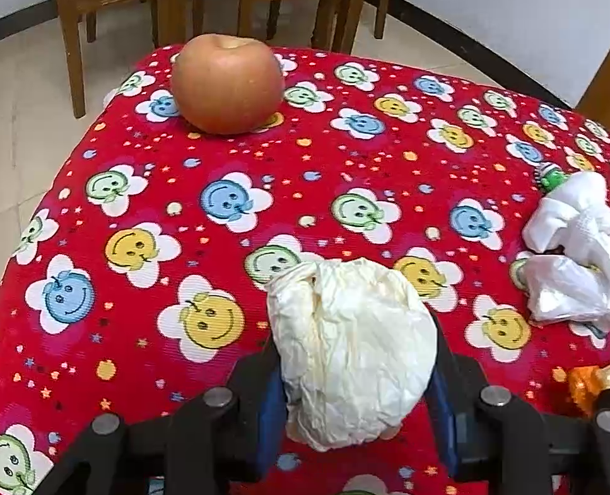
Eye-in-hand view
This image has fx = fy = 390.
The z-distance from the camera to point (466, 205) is 23.4 centimeters.
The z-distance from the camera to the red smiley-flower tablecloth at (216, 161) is 22.9 centimeters.
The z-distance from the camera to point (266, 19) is 159.0 centimeters.
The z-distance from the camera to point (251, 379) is 8.7 centimeters.
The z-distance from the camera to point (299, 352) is 9.2 centimeters.
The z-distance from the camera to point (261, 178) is 22.6 centimeters.
